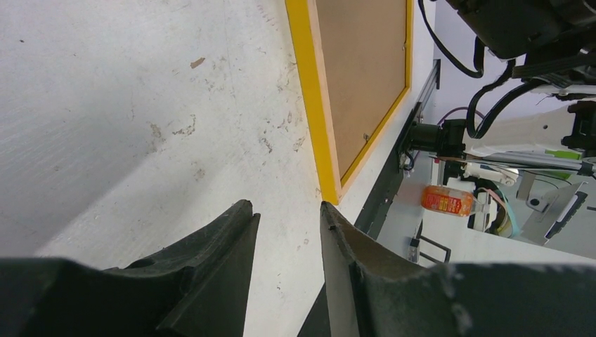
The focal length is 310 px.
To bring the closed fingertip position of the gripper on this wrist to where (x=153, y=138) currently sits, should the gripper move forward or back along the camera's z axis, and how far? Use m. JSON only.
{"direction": "forward", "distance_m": 0.023}

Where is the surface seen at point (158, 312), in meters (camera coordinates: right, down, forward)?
(-0.025, 0.025, 0.054)

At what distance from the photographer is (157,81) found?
16.9 cm

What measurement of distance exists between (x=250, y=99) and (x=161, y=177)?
9.2 centimetres

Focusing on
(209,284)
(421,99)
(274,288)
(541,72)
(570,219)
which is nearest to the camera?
(209,284)

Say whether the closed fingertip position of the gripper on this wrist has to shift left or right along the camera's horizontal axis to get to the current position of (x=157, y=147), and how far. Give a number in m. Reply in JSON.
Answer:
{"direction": "left", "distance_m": 0.076}

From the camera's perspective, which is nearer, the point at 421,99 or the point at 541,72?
the point at 541,72

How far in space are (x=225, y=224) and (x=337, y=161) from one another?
251mm

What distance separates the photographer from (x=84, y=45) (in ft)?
0.444

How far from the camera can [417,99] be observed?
2.369 feet

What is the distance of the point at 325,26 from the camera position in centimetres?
29.8

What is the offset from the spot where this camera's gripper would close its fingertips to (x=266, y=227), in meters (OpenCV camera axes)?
(-0.023, 0.035, 0.137)

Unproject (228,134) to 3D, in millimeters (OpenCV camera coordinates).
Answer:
(-49, -28, 222)

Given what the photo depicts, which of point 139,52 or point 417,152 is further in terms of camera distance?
point 417,152

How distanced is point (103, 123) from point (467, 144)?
619mm

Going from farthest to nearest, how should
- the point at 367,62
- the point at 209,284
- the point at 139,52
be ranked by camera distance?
the point at 367,62 → the point at 139,52 → the point at 209,284

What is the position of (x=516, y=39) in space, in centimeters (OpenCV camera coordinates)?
(14.1, -8.5, 19.2)

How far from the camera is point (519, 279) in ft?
0.105

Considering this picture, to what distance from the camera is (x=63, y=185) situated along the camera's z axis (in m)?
0.139

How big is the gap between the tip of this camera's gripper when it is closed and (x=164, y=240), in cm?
9.3

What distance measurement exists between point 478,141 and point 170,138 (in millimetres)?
561

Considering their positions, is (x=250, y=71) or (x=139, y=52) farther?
(x=250, y=71)

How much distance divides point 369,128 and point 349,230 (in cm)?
38.2

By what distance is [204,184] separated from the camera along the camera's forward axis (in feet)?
0.694

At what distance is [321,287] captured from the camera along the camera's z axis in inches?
16.96

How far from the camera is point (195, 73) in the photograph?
0.618 feet

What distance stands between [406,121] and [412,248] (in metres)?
0.554
